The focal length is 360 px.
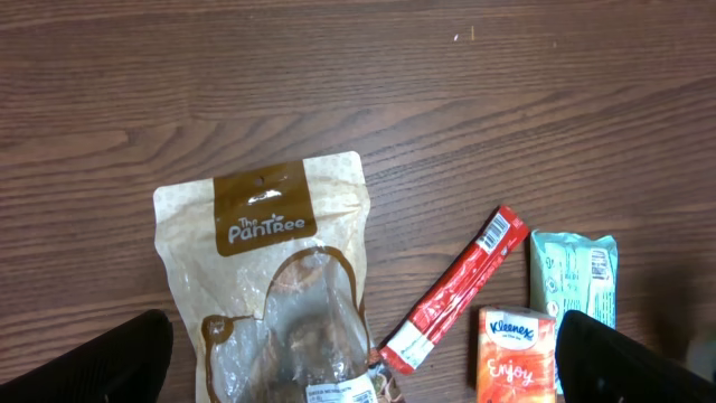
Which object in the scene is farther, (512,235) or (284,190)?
(512,235)

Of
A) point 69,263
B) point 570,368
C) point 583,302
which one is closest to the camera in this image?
point 570,368

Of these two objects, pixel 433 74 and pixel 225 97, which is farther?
pixel 433 74

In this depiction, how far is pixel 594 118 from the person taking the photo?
33.3cm

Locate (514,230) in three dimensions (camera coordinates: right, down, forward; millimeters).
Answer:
(128, 23, 301)

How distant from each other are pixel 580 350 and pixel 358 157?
0.23m

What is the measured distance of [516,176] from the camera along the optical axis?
31.6cm

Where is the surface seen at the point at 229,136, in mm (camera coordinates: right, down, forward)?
(-101, -52, 282)

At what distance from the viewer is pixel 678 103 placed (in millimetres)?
348

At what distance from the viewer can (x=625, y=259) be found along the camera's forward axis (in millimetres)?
326

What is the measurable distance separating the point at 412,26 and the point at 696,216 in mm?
321

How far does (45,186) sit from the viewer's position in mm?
260

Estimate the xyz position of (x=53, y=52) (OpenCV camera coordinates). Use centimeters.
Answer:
(-22.9, -11.2, 26.8)

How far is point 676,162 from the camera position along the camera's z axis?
13.47 inches

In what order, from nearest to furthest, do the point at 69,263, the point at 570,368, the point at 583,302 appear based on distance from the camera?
the point at 570,368 → the point at 69,263 → the point at 583,302

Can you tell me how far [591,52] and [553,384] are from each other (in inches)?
11.57

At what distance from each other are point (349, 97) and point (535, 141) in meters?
0.17

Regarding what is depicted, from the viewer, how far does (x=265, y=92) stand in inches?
11.39

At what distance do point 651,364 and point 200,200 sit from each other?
0.27 metres

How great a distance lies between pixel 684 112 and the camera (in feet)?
1.14

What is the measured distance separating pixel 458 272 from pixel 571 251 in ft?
0.32

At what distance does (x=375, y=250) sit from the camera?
0.29m

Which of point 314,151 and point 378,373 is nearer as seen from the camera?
point 378,373
